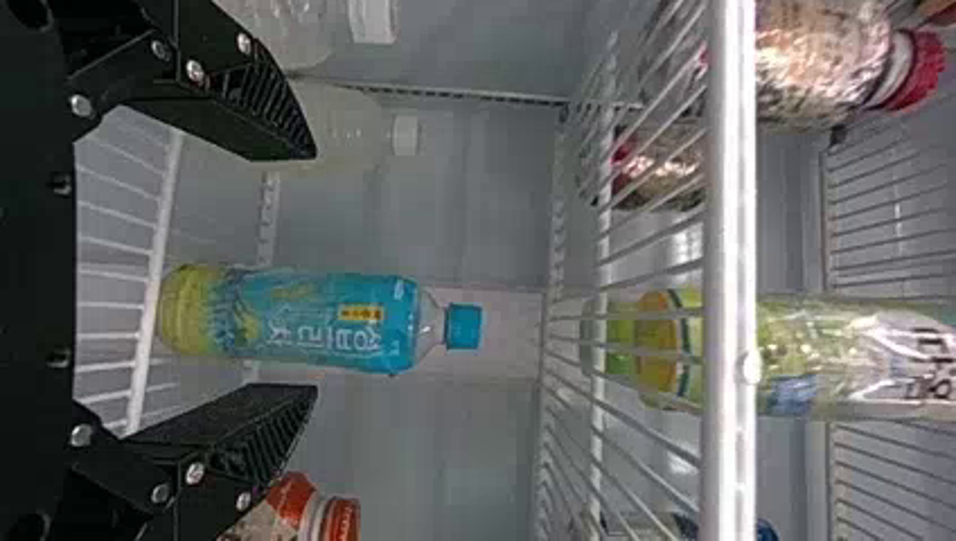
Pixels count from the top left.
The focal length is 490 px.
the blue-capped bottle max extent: 7.9 inches.
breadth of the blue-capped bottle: 2.1 inches.
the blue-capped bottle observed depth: 11.9 inches.
